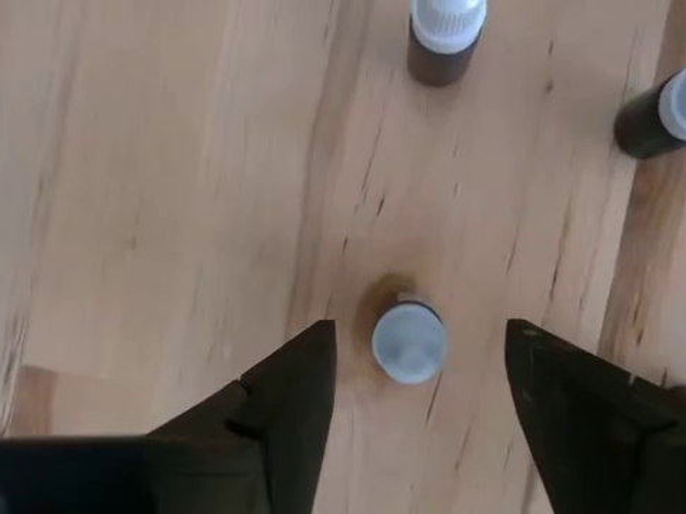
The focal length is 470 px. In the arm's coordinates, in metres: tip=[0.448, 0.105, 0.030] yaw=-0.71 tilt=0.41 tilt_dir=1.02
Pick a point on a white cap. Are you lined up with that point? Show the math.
White cap: pixel (409, 343)
Spot straight below the gripper: (429, 337)
Gap right in the image ≈ -0.005 m
Gap up in the image ≈ -0.002 m
Image right, in the arm's axes = (cos(yaw), sin(yaw)) = (cos(-0.71), sin(-0.71)) = (0.758, -0.652)
Image up, in the arm's axes = (-sin(yaw), cos(yaw)) = (0.652, 0.758)
Move = gap right × image right + gap up × image up = -0.005 × (0.758, -0.652) + (-0.002) × (0.652, 0.758) = (-0.005, 0.002) m
Target = tip + move = (0.448, 0.105) + (-0.005, 0.002) = (0.443, 0.107) m
Distance to move = √((-0.005)² + 0.002²) = 0.005 m
Lined up (within 0.02 m)? 0.005 < 0.02, so yes
